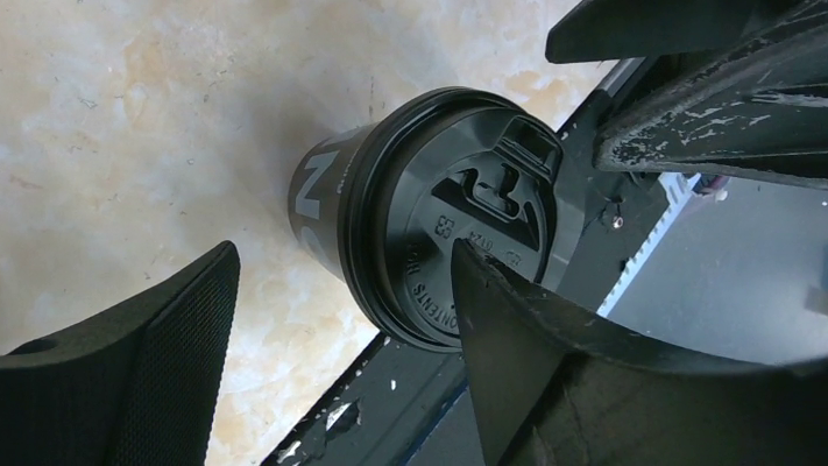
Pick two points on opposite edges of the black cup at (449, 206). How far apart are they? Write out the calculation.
True size: about 8.5 cm
Endpoints: (341, 278), (554, 137)
Size in pixels = sqrt((554 - 341)^2 + (278 - 137)^2) = 255 px
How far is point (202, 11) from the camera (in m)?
0.220
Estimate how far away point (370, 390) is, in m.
0.272
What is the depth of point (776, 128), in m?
0.121
